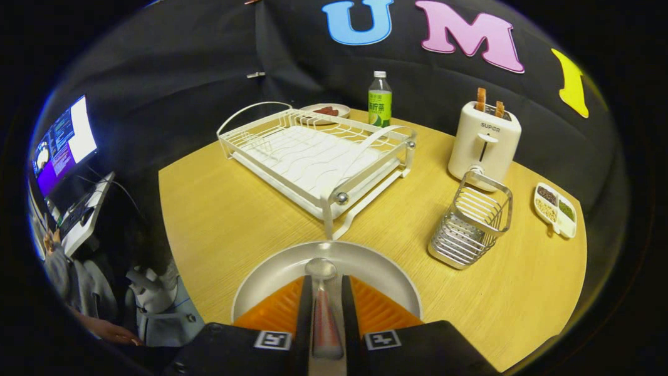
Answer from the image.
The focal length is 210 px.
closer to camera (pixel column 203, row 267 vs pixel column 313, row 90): pixel column 203, row 267
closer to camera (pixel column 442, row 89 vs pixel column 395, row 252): pixel column 395, row 252
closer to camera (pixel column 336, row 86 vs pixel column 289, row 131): pixel column 289, row 131
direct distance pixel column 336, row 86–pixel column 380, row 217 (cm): 73.9
